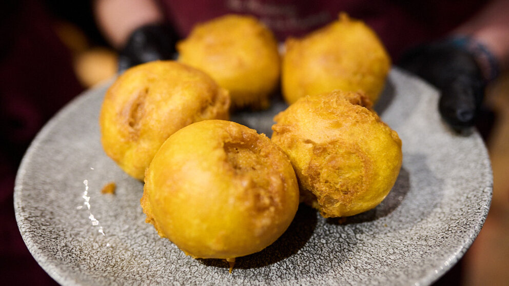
In the real scene, the golden fried fritter seen at (219, 190) and the spot at pixel (249, 229) are separated by 1.0 inches, point to point.
Measured from the camera, the golden fried fritter seen at (219, 190) is 8.8 inches away.
The depth of the spot at pixel (467, 229) is 9.6 inches.
